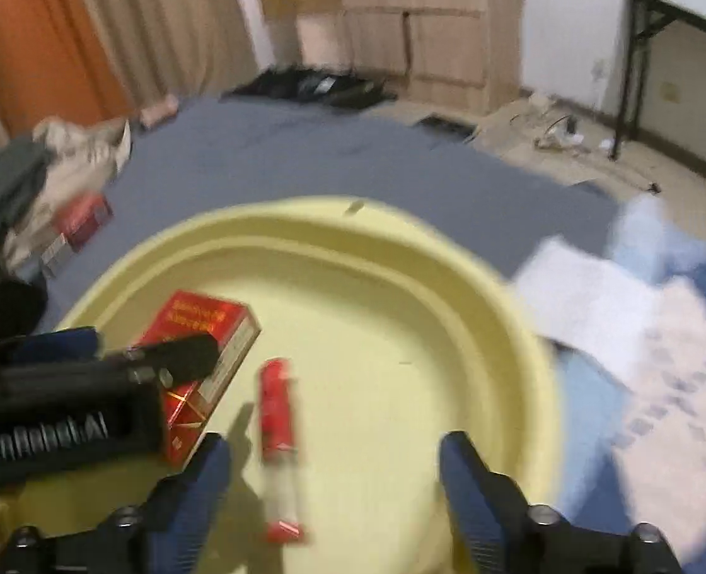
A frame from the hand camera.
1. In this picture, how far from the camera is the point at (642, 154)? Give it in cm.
122.0 cm.
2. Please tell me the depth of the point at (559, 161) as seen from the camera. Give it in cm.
114.4 cm.
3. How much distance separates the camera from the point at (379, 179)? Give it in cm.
23.7 cm.
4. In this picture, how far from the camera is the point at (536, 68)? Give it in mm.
1425 mm.
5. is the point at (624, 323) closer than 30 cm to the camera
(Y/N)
Y.
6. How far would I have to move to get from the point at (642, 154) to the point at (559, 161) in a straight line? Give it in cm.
52.5 cm.
